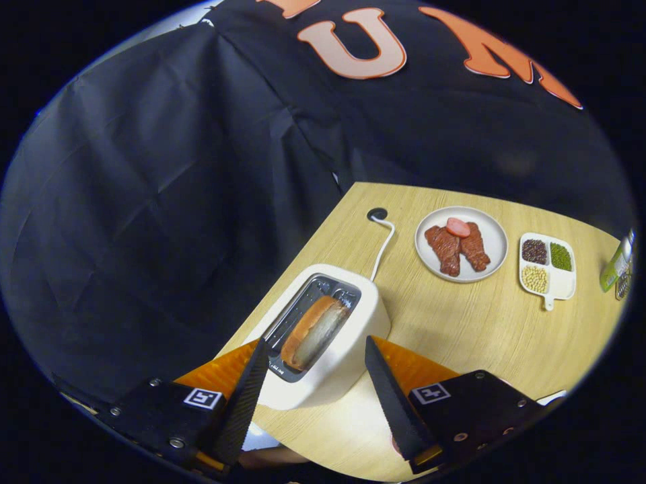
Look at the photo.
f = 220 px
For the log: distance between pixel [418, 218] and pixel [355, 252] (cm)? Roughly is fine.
roughly 19 cm
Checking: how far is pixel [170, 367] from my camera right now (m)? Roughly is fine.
roughly 0.62 m
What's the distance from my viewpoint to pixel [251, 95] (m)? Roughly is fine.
roughly 0.65 m
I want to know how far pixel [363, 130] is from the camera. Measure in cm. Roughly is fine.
roughly 71 cm
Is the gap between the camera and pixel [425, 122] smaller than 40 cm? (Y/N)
N
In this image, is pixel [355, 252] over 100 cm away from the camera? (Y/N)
N
